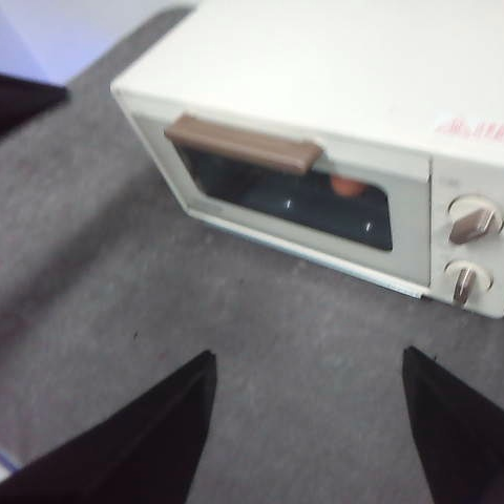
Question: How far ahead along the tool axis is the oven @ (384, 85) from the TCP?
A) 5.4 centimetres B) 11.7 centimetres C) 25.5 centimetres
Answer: C

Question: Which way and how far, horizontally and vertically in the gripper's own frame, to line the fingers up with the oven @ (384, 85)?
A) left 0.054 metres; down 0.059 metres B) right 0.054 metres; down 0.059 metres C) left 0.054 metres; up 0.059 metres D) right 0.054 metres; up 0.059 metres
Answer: D

